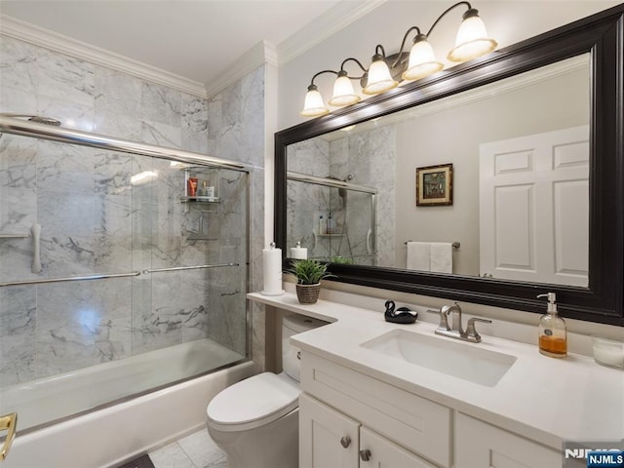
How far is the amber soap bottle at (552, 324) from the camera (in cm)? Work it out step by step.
Endpoints: (552, 292), (553, 357)
Actual size ≈ 20.4 cm
Size in pixels = √((553 − 552)² + (357 − 292)²) = 65 px
Focal length ≈ 300 px
Distance from the camera = focal length × actual size / size in pixels = 300 × 20.4 / 65 = 94.2 cm
